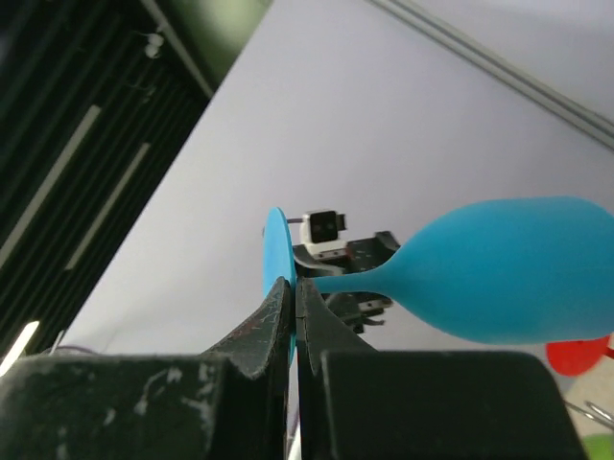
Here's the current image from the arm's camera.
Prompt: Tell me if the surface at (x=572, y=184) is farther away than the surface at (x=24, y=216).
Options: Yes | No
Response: No

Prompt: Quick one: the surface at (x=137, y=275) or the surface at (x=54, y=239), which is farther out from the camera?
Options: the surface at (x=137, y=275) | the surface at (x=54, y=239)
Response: the surface at (x=54, y=239)

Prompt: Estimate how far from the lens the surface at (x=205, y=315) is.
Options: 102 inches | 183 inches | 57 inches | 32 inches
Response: 32 inches

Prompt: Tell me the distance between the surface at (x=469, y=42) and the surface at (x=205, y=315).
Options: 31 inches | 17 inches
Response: 31 inches

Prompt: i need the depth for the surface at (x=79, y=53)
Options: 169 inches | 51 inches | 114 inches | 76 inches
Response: 76 inches

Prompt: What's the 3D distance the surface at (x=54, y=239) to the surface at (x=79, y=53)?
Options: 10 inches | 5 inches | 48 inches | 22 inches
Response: 48 inches

